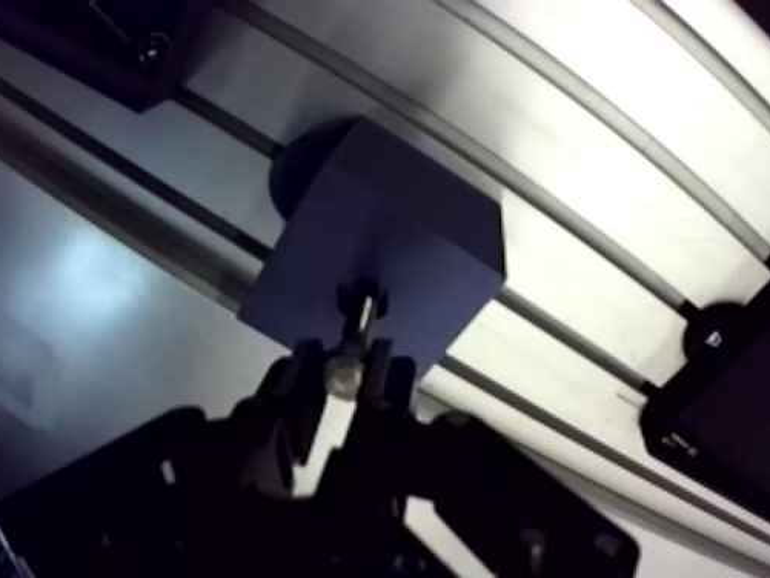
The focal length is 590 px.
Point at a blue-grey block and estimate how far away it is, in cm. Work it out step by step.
Pixel: (395, 223)
Edge pixels: (293, 214), (474, 315)
Apparent span = sqrt((474 - 293)^2 + (315 - 214)^2) = 207 px
Actual span: about 7.3 cm
Depth = focal length * actual span / apparent span = 590 * 7.3 / 207 = 20.8 cm
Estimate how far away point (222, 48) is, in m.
0.23
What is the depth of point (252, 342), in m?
0.29
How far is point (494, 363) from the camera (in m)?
0.31
